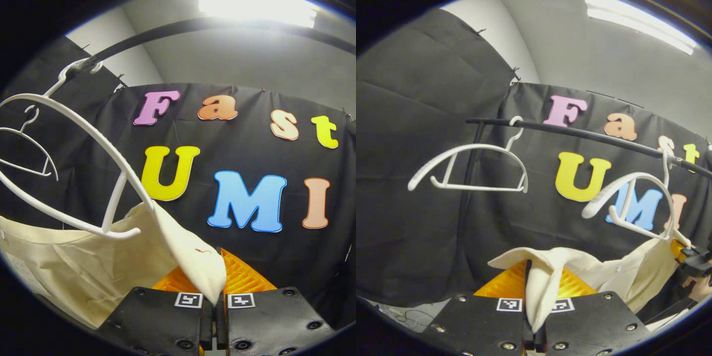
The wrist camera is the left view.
1. Which is nearer in depth, the point at 205,199 or the point at 156,153?
point at 205,199
2. Which is nearer in depth, the point at 94,151 or the point at 317,181?
point at 317,181
3. Which is nearer in depth, the point at 167,161 or the point at 231,194?
point at 231,194
4. Check whether the distance from the camera to the point at 90,209 is below 0.4 m. (yes/no)
No.
